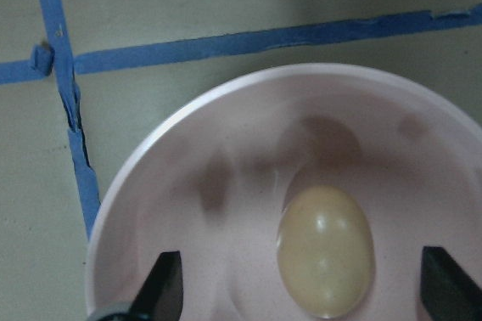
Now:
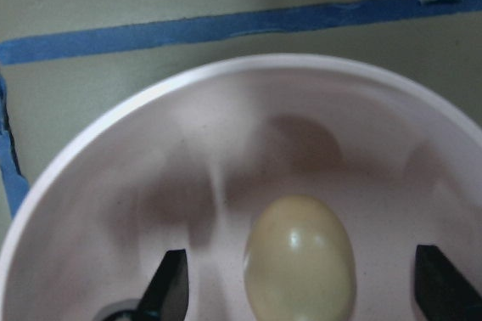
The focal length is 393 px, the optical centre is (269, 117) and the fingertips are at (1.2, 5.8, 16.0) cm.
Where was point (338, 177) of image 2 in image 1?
[360, 170]
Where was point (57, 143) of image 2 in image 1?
[120, 139]
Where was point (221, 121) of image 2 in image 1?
[258, 121]
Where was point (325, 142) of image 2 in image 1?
[348, 139]
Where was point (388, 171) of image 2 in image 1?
[404, 166]
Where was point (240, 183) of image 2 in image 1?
[274, 175]
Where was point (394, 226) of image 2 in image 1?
[410, 215]
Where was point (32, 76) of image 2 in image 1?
[101, 83]
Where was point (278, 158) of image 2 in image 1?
[307, 153]
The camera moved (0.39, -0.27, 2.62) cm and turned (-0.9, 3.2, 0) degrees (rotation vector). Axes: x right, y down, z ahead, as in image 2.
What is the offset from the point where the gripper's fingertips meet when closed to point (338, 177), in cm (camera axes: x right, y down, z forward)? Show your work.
In image 1: (360, 170)
Lens distortion: small
Without the rotation = (360, 170) rotated by (0.9, -3.2, 0) degrees = (337, 163)
Disparity in y = 163 - 177 = -14 px
Pixels from centre = 163 - 117 = 46 px
Depth = (focal length × move down - pixels from centre × move ahead) / disparity = (393 × (-0.27) - 46 × 2.62) / (-14) = (-106.11 - 120.52) / (-14) = -226.63 / (-14) = 16.2 cm
Right of the camera = (x - centre x) × depth / focal length = (338 - 269) × 16.2 / 393 = 2.8 cm
Down from the camera = (y - centre y) × depth / focal length = (177 - 117) × 16.2 / 393 = 2.5 cm
Offset = (right, down, depth) - fingertips = (2.8, 2.5, 16.2) - (1.2, 5.8, 16.0) = (1.6, -3.3, 0.2) cm
Between the fingers? no
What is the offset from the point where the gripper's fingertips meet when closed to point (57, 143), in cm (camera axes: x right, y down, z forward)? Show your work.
In image 1: (120, 139)
Lens distortion: small
Without the rotation = (120, 139) rotated by (0.9, -3.2, 0) degrees = (94, 133)
Disparity in x = 94 - 57 = 37 px
Pixels from centre = 94 - 269 = -175 px
Depth = (focal length × move right - pixels from centre × move ahead) / disparity = (393 × 0.39 - (-175) × 2.62) / 37 = (153.27 - (-458.5)) / 37 = 611.77 / 37 = 16.5 cm
Right of the camera = (x - centre x) × depth / focal length = (57 - 269) × 16.5 / 393 = -8.9 cm
Down from the camera = (y - centre y) × depth / focal length = (143 - 117) × 16.5 / 393 = 1.1 cm
Offset = (right, down, depth) - fingertips = (-8.9, 1.1, 16.5) - (1.2, 5.8, 16.0) = (-10.1, -4.7, 0.5) cm
Between the fingers? no
